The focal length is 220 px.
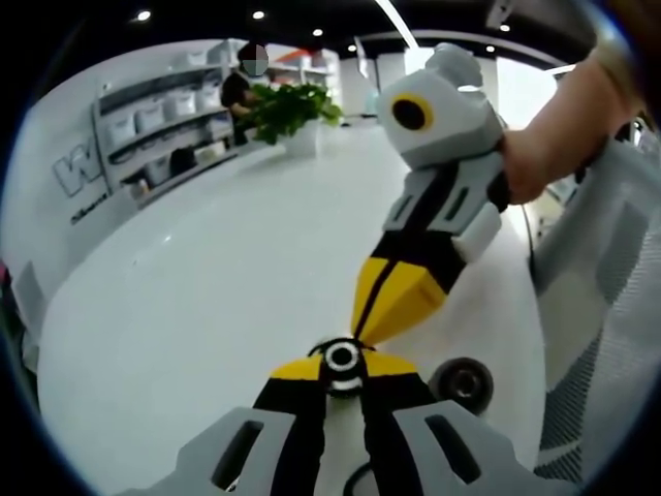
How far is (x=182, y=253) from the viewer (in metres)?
0.291

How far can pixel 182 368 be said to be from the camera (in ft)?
0.445

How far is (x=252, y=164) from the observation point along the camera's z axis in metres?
0.783

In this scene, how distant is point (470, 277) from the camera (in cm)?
18.4

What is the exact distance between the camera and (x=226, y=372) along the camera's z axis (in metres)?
0.135

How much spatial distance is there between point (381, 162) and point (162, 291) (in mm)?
546

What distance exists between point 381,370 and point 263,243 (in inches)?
9.17

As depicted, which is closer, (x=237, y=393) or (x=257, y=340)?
(x=237, y=393)

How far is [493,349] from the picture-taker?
0.400 feet

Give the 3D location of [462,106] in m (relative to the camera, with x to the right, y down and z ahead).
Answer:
(0.071, -0.083, 0.089)

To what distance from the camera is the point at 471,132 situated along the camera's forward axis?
95 mm

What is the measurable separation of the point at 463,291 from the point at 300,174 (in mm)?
475

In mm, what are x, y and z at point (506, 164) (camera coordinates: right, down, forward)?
(119, -63, 111)

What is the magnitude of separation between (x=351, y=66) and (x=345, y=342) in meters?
5.505

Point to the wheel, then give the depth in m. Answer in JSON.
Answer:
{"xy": [343, 363], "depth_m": 0.123}

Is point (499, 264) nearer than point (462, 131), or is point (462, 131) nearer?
point (462, 131)

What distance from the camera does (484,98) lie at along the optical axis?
0.293 ft

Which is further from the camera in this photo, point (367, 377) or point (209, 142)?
point (209, 142)
